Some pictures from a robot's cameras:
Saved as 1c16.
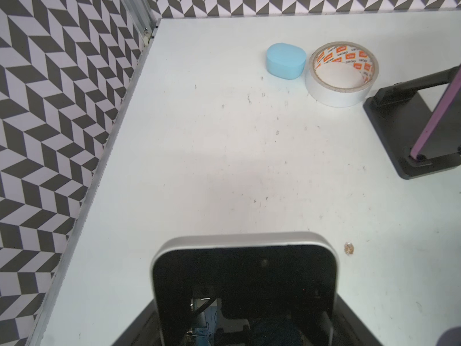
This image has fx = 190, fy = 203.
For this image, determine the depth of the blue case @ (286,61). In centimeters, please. 28.9
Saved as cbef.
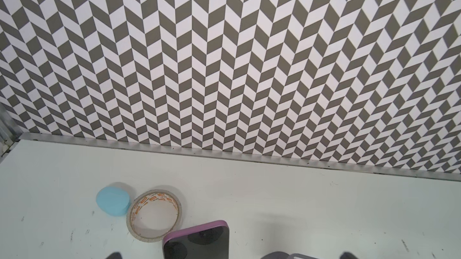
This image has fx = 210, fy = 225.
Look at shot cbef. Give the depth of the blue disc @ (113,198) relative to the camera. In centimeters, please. 38.2
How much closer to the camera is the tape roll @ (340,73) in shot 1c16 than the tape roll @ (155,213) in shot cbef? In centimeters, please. 10.3
